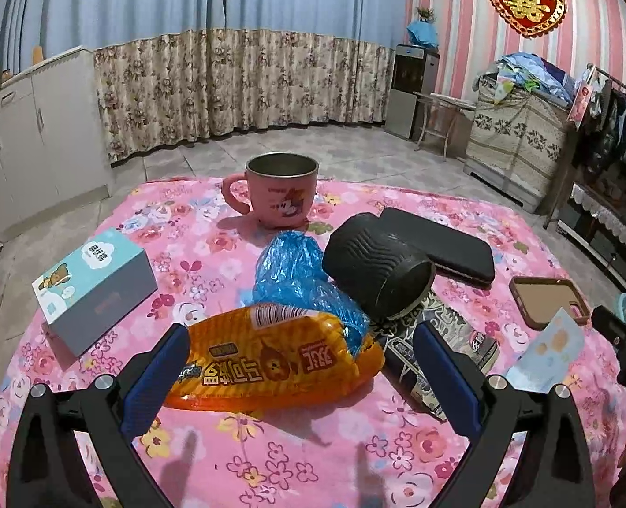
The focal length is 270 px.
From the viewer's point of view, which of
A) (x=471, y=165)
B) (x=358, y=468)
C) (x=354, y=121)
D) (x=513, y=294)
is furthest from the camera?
(x=354, y=121)

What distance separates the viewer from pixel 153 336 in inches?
7.27

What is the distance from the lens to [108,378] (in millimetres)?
58

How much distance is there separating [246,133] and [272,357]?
2.39 m

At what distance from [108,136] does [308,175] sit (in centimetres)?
202.0

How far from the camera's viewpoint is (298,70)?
2.03 meters

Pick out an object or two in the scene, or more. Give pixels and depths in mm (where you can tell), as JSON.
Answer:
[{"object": "pink mug", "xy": [281, 194], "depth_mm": 269}, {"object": "pink floral table", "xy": [299, 462], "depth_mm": 129}, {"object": "black patterned wrapper", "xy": [449, 336]}, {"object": "black phone", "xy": [437, 242], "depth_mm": 292}, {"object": "brown phone case", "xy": [549, 300]}, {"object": "small white-and-blue box", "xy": [96, 290], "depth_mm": 160}]

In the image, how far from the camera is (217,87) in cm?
173.0

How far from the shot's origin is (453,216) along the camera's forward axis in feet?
1.20

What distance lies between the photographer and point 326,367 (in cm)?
13.1

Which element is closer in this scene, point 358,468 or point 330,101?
point 358,468

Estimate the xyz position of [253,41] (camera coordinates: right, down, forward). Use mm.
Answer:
(-456, -1709, 1658)

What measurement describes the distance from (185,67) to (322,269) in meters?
2.10

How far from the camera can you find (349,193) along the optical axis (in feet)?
1.25

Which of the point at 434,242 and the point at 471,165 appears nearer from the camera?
the point at 434,242

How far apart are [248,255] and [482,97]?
2295 millimetres

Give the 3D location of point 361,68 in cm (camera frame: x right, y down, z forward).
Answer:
(51.1, -186.5, 225.5)

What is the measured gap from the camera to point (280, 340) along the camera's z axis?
0.14 metres
